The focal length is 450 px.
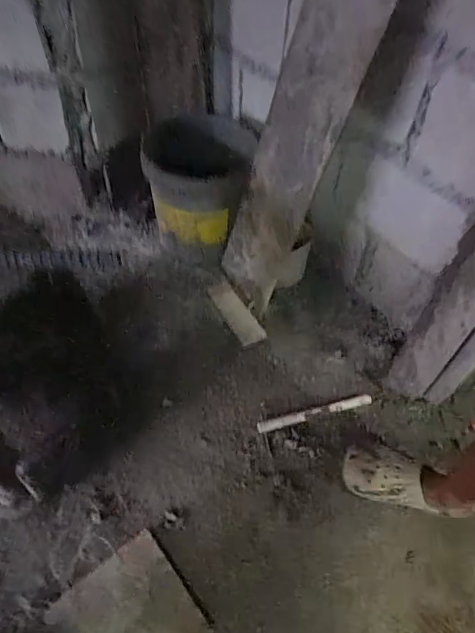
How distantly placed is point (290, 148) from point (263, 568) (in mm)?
913

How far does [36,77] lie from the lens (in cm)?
113.4

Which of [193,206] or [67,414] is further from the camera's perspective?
[193,206]

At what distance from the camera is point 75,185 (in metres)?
1.445

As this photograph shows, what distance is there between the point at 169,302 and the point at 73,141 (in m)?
0.551

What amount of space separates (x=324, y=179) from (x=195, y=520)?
801 millimetres

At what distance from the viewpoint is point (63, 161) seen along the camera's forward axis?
136.4cm

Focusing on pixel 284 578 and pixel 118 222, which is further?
pixel 118 222

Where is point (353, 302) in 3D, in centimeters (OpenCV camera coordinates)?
(33.7, -4.0, 132.2)

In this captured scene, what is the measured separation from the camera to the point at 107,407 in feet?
3.508

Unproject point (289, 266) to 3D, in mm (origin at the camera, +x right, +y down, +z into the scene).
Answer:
(146, -139, 1268)

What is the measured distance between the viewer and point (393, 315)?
131.3 cm

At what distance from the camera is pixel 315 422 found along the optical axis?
107.3cm

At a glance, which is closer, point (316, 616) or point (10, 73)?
point (316, 616)

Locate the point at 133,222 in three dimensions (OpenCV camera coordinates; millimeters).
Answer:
(-346, -313, 1519)

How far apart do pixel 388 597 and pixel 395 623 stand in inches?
1.72

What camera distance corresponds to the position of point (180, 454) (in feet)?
3.384

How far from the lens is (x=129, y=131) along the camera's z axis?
1.275 m

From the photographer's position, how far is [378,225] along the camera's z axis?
3.725 feet

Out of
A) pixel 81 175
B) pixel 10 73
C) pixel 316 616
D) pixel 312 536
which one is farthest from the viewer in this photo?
pixel 81 175

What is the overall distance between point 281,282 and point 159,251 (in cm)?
41.1

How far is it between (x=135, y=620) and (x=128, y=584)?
0.199 feet

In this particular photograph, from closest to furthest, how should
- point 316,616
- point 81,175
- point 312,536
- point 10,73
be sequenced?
point 316,616, point 312,536, point 10,73, point 81,175
